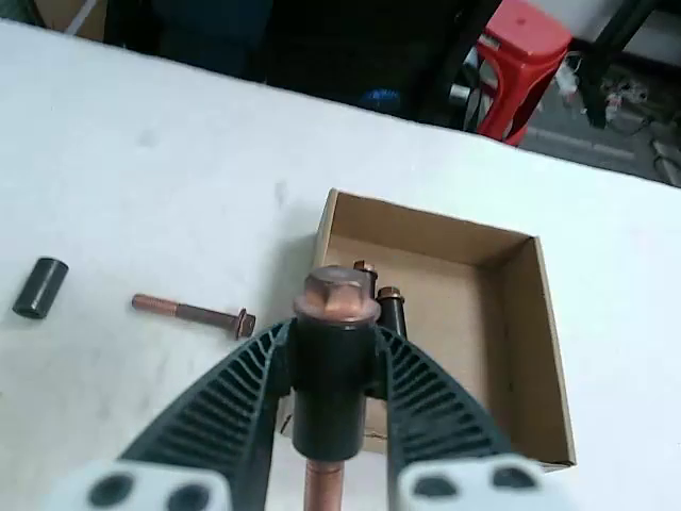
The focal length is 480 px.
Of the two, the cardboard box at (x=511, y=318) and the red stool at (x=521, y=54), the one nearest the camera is the cardboard box.
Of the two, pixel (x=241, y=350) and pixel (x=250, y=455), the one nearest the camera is pixel (x=250, y=455).
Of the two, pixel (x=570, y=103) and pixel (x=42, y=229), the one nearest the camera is pixel (x=42, y=229).
